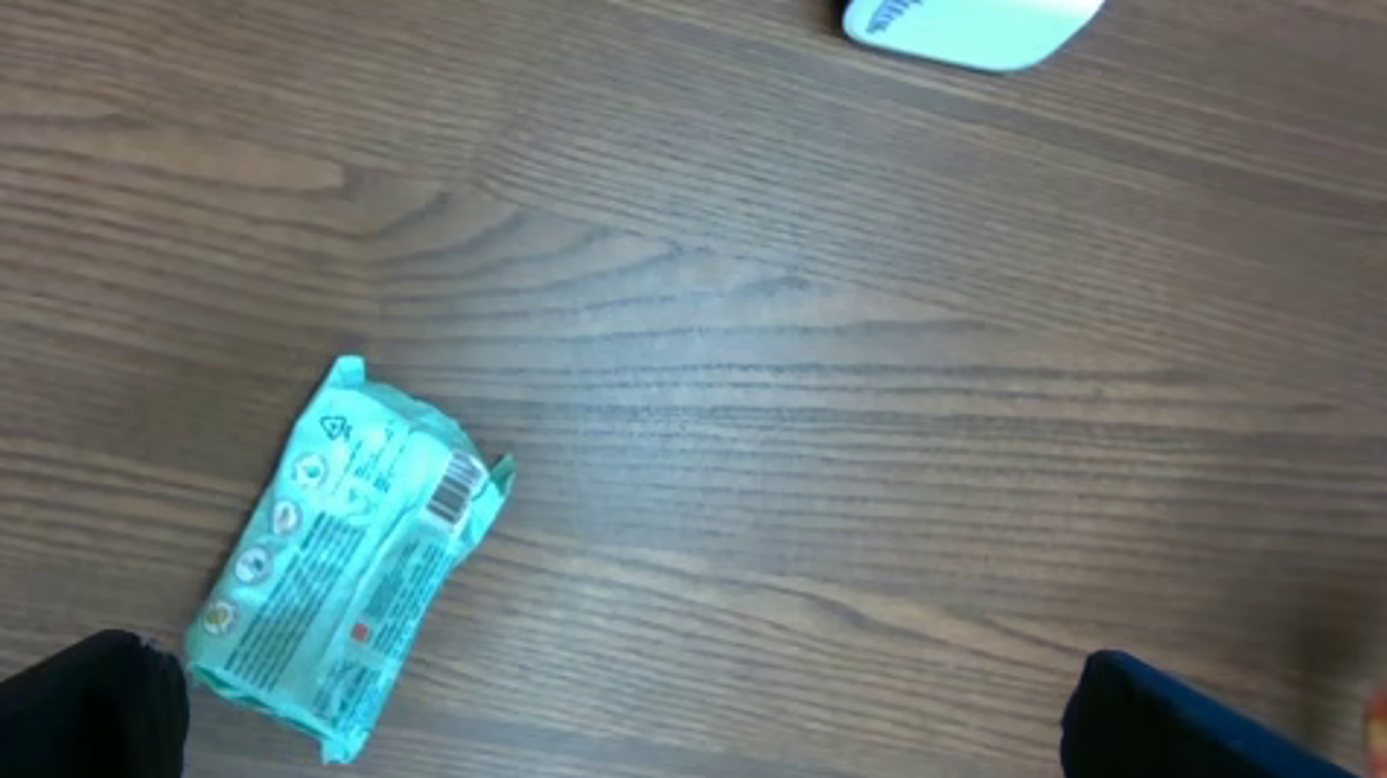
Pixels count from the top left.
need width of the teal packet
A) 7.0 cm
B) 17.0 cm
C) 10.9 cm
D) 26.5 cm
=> A)
